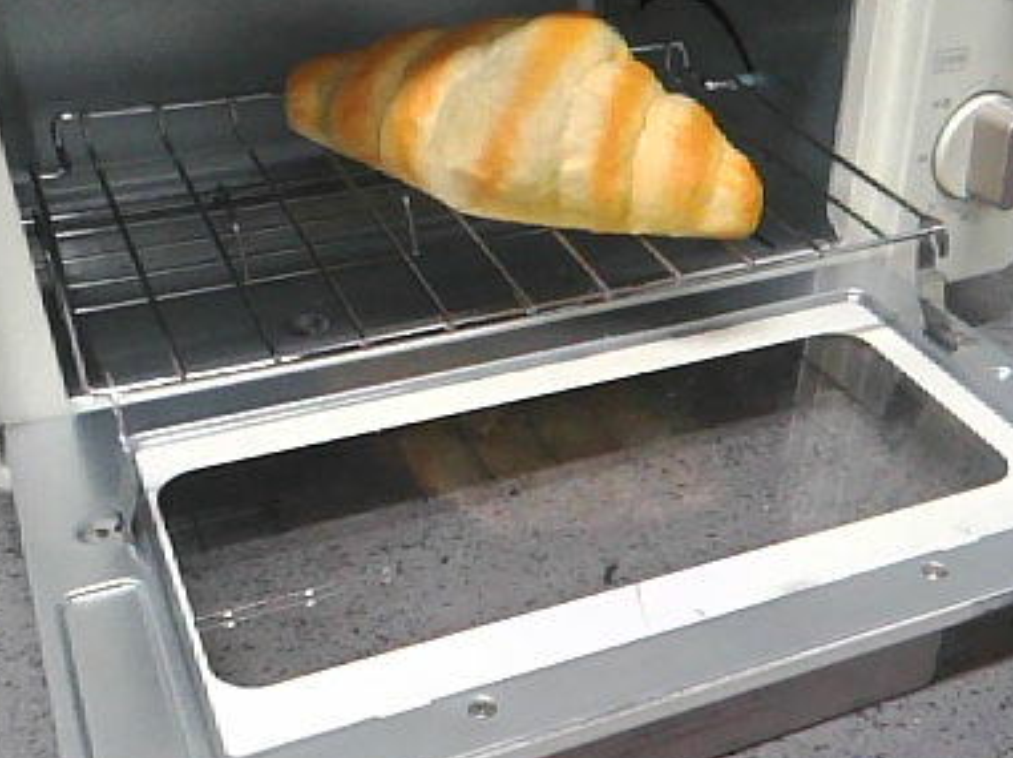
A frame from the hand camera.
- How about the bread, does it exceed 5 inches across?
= No.
